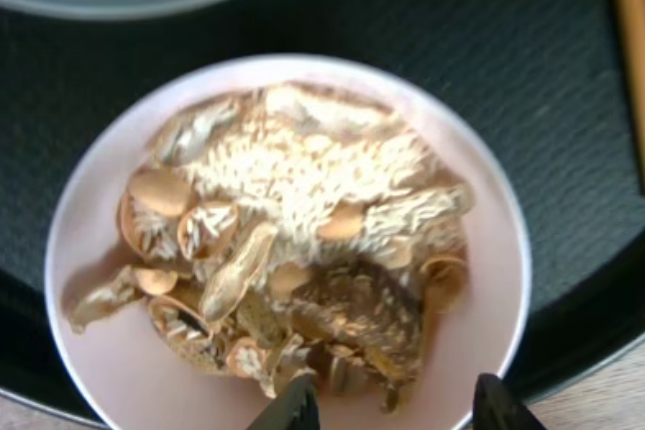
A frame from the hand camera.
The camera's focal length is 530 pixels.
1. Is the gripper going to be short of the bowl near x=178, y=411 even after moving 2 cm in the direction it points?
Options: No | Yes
Yes
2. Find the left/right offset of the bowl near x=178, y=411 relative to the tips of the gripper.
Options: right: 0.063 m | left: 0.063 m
left: 0.063 m
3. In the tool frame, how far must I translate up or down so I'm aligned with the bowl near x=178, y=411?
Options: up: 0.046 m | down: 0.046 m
down: 0.046 m
